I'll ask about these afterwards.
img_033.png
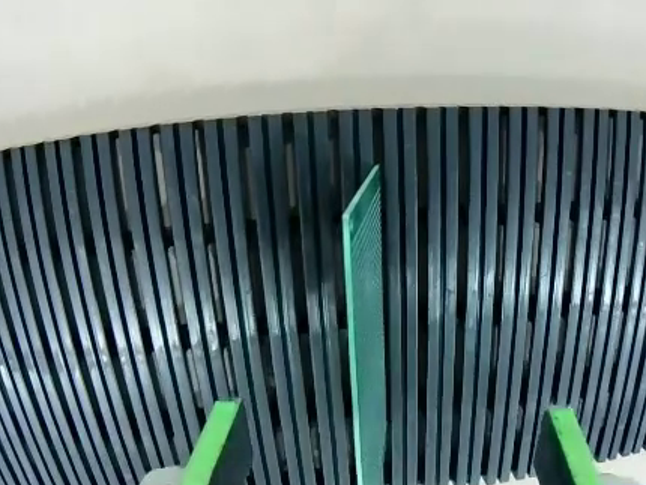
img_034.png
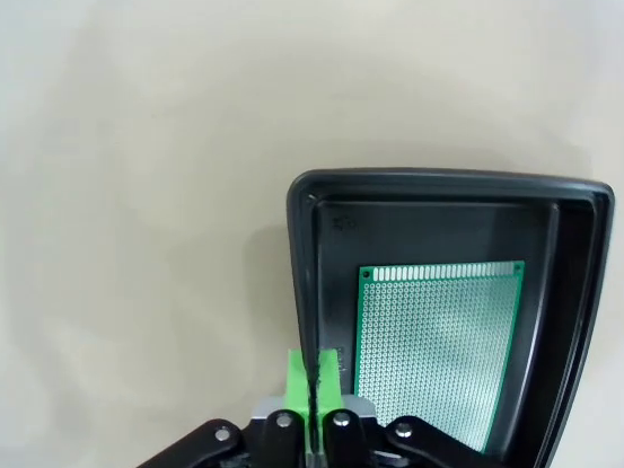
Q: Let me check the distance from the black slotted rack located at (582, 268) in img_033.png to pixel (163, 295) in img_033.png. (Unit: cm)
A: 17.1 cm
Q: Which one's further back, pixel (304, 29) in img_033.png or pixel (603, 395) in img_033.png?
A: pixel (603, 395) in img_033.png
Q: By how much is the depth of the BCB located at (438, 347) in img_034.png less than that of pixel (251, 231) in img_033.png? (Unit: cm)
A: 4.2 cm
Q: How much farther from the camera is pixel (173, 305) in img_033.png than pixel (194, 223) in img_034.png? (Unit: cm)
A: 4.6 cm
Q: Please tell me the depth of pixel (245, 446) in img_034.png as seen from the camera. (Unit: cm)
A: 9.9 cm
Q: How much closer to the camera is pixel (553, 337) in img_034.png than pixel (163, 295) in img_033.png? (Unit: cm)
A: 4.2 cm
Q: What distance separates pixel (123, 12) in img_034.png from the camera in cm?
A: 13.7 cm
